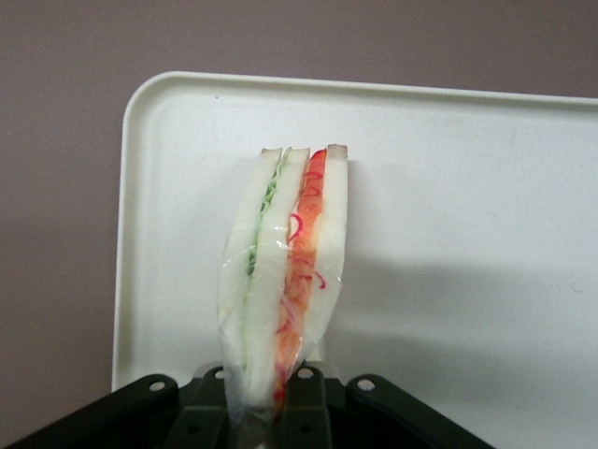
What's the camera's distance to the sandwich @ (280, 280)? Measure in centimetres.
Approximately 14.0 cm

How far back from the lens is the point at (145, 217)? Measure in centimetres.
Approximately 23.4 cm

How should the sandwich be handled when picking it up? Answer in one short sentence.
Grip it gently so the soft bread and filling don't get squashed.

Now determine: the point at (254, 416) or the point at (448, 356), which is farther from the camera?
The point at (448, 356)

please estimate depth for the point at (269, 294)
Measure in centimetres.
Approximately 13.6 cm

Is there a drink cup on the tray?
No, there isn't one.

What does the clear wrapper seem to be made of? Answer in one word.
Plastic

